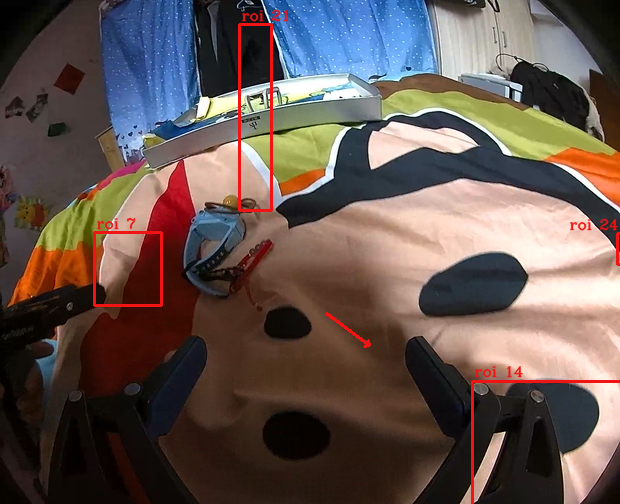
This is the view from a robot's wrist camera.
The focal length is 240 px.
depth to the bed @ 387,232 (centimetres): 19
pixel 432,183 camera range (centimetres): 19
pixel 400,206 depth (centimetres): 19
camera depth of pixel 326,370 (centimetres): 12
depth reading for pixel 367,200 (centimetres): 20
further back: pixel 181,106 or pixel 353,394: pixel 181,106
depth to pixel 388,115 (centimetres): 27
